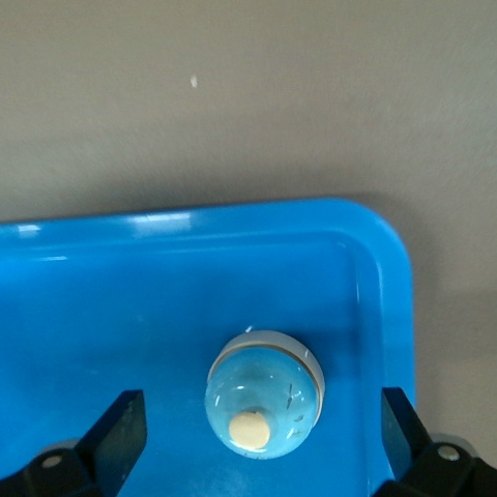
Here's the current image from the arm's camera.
Robot, how far are your fingertips from the bell?
[A] 1.1 inches [B] 0.6 inches
[A]
